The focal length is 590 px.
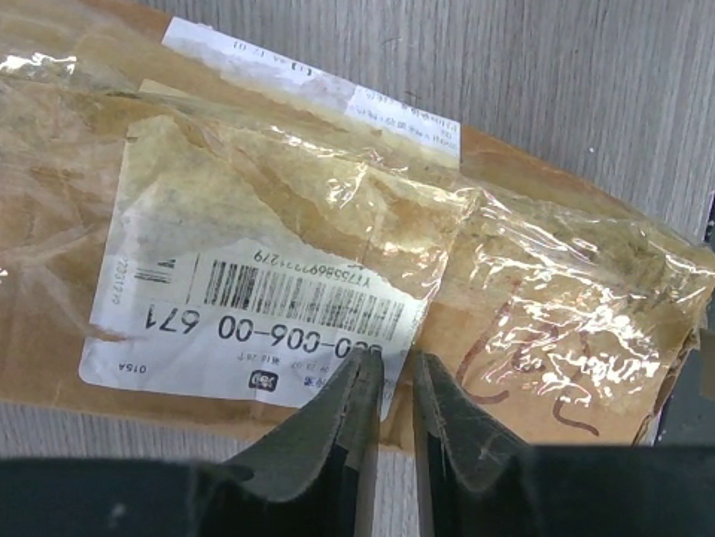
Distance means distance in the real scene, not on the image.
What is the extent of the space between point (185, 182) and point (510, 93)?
121mm

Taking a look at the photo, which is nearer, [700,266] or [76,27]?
[76,27]

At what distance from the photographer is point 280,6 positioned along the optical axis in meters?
0.178

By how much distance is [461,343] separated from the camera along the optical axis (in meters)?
0.147

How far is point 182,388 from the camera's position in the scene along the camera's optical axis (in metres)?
0.137

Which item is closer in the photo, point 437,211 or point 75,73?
point 75,73

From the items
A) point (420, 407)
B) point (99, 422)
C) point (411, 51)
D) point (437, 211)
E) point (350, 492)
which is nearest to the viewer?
point (350, 492)

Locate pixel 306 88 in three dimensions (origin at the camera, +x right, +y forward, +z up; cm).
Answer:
(-1.2, 13.8, 4.1)

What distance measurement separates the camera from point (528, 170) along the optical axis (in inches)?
5.85

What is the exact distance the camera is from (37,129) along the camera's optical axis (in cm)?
11.4

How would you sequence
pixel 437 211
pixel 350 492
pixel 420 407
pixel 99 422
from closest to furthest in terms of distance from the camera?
pixel 350 492 → pixel 420 407 → pixel 437 211 → pixel 99 422

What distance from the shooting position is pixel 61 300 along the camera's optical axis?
0.414ft

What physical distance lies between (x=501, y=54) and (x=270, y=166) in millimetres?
106

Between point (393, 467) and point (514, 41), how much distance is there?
0.166 m

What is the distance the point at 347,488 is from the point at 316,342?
0.231 feet

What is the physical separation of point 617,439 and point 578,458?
14.3cm

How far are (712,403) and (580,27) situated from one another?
17.7 cm

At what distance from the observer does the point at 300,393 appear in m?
0.144

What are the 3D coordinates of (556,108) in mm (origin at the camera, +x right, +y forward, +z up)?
(69, 200, 56)

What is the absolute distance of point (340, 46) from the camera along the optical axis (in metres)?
0.183

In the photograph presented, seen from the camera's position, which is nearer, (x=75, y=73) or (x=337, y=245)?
(x=75, y=73)

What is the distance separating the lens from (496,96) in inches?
7.69

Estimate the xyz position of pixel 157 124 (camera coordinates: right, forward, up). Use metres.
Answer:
(-0.038, 0.116, 0.027)
